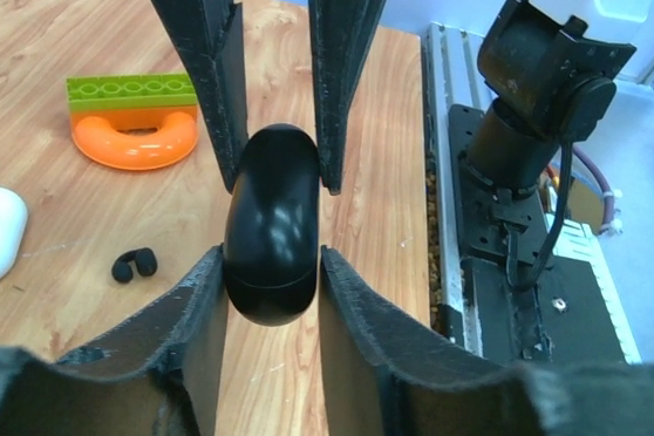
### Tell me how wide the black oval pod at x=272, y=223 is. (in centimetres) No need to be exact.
Just about 2 cm.

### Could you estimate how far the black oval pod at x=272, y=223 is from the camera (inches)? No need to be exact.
5 in or so.

